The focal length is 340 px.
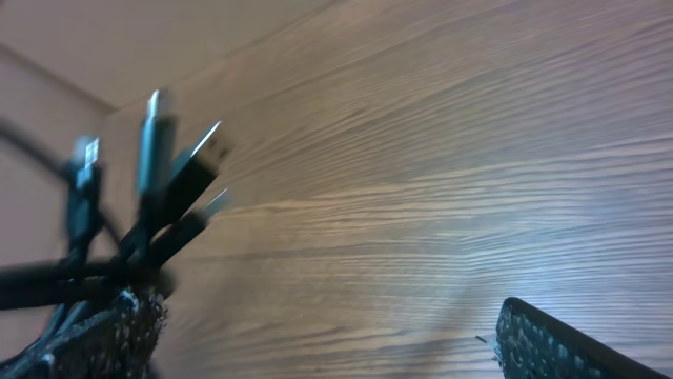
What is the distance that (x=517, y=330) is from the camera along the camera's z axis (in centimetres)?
8.5

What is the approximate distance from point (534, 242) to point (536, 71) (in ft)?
0.623

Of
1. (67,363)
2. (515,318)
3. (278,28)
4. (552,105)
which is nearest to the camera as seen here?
(67,363)

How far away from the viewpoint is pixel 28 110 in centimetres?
85.0

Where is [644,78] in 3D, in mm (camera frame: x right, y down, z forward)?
(287, -100, 312)

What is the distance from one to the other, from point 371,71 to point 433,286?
1.032ft

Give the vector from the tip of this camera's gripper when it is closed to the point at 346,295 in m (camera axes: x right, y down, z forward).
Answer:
(0.015, 0.087, 0.292)

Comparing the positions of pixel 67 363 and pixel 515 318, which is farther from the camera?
pixel 515 318

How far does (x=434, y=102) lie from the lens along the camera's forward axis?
1.380ft

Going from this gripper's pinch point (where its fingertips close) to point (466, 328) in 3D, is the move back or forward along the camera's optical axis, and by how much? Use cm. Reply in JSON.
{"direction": "forward", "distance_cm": 21.8}

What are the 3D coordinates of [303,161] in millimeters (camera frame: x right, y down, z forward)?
(-44, -38, 501)

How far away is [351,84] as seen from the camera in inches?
19.98

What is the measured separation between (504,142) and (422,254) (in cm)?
14.6

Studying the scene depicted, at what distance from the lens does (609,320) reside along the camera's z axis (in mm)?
263

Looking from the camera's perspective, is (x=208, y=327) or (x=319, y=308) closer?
(x=319, y=308)

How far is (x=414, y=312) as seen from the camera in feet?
1.121

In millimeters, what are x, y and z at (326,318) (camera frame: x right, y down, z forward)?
(-8, 150, 389)

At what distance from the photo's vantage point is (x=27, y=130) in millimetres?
842

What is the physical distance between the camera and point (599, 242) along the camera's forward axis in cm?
28.4

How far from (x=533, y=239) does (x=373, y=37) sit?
1.213 ft

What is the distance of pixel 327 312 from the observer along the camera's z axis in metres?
0.391

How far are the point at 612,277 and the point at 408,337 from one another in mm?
180

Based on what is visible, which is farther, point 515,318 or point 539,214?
point 539,214

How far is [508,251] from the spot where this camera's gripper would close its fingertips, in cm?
27.8

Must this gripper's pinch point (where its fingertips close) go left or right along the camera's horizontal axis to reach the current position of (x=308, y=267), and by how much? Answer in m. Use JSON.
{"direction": "left", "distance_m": 0.031}

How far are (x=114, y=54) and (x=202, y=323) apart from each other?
2.156 feet

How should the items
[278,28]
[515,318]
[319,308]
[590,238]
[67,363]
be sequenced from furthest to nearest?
[278,28] > [319,308] > [590,238] > [515,318] > [67,363]
